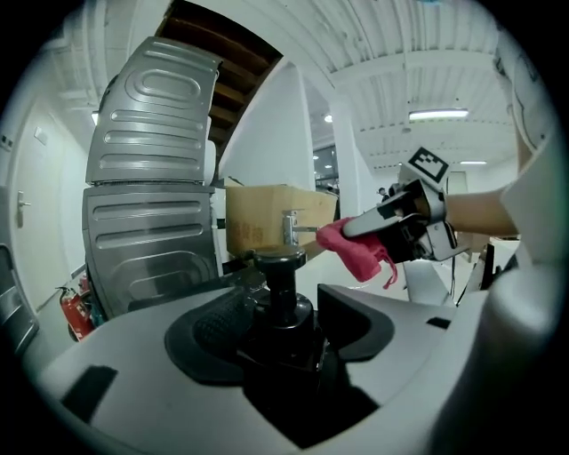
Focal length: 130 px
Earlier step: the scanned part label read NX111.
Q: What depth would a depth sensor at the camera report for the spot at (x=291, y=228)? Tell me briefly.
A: 47cm, roughly.
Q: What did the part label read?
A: NX111
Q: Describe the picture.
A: A fisheye wrist view of a white indoor space shows a black knobbed post up close, a faucet, a cardboard box, stacked grey metal panels and another gripper with a pink cloth.
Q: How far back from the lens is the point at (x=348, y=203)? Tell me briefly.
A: Depth: 167cm.
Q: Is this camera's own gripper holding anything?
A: It appears to be holding a black knobbed post between its dark fingers.
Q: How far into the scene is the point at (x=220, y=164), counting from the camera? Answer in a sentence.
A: I'd say 204cm.
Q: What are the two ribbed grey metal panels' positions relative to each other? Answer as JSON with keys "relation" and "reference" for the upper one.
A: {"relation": "on top of", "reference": "lower ribbed grey metal panel"}
